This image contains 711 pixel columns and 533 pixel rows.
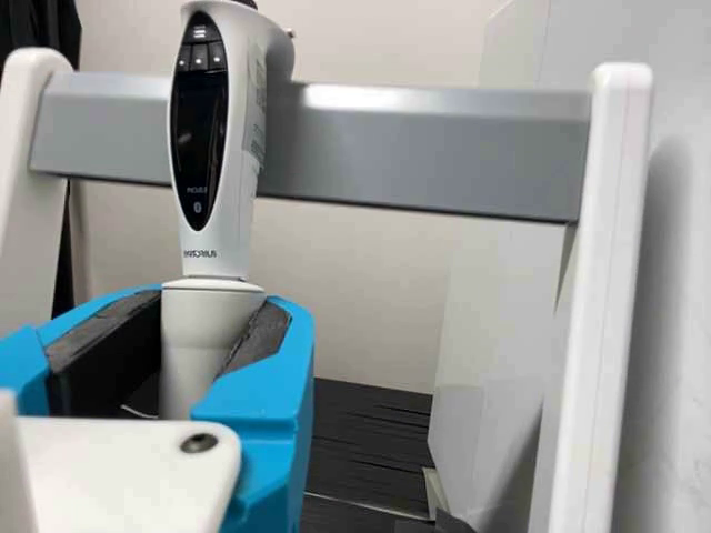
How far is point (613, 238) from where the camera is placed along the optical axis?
0.172 m

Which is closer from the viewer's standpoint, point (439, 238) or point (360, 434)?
point (360, 434)

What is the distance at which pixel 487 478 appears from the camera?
0.346 m

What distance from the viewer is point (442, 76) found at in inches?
32.30

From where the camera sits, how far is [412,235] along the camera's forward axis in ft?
2.799

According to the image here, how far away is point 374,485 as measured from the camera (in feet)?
1.711

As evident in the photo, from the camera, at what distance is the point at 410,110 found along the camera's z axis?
0.638 feet

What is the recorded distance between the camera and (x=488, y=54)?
42.7 cm

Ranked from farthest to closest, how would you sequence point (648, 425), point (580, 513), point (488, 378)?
point (488, 378)
point (648, 425)
point (580, 513)

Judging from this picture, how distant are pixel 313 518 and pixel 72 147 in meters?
0.398

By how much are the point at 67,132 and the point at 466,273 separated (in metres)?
0.325

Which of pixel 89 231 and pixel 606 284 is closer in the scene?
pixel 606 284

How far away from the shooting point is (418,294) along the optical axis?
866 mm

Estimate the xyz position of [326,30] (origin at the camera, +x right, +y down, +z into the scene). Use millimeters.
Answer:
(-51, -414, 852)

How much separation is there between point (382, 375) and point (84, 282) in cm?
63.0

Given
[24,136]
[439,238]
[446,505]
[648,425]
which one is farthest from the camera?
[439,238]

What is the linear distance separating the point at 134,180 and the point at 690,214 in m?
0.230

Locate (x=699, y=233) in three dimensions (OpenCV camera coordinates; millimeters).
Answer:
(125, -12, 179)

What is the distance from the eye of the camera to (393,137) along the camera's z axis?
0.195 metres

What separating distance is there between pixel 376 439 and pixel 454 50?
627 mm

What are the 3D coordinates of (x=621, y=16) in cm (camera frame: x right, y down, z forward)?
(12.7, -12.1, 23.5)
